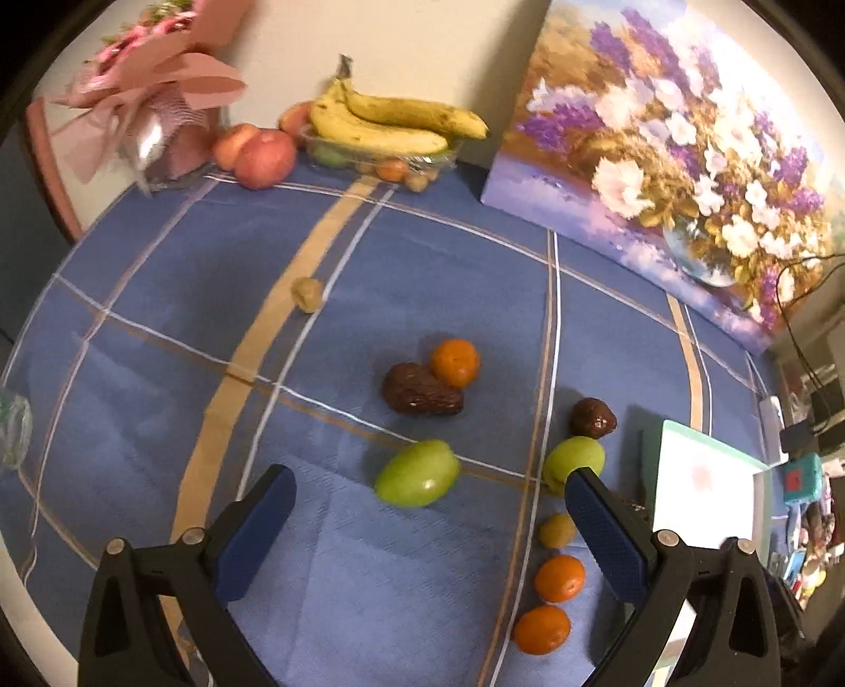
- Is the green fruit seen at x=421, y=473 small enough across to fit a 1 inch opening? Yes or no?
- No.
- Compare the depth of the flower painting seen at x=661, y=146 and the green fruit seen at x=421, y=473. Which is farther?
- the flower painting
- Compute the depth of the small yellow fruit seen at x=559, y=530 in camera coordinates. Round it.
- About 19 centimetres.
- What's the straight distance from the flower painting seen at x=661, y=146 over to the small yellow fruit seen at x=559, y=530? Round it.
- 40 centimetres
